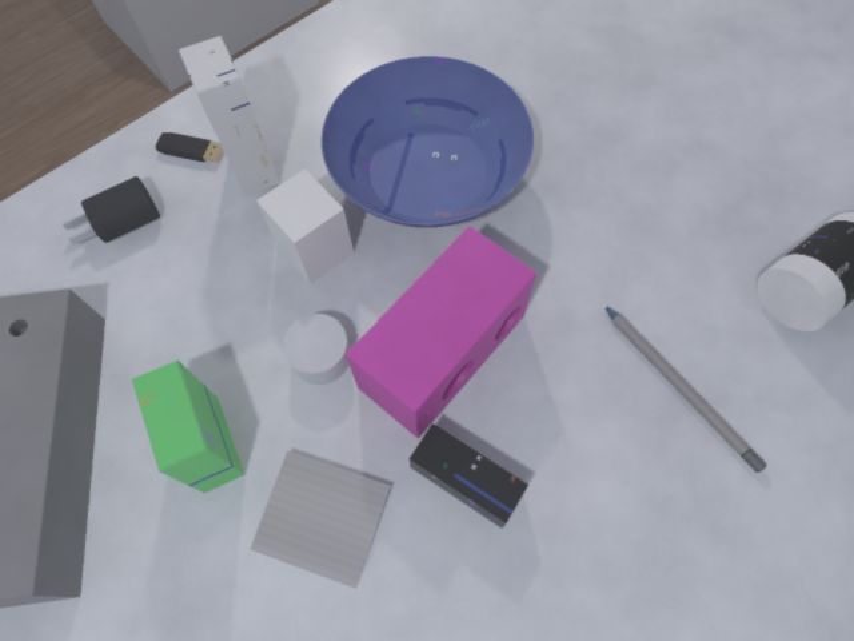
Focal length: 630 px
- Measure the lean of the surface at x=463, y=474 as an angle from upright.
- around 90°
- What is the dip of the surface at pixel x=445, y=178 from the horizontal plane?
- around 0°
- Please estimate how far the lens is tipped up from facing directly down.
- around 24°
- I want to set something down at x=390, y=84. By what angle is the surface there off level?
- around 56°
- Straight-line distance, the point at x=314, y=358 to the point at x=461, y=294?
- around 9 cm
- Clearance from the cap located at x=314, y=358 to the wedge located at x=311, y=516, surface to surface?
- around 4 cm
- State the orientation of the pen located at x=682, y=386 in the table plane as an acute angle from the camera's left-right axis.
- around 53°
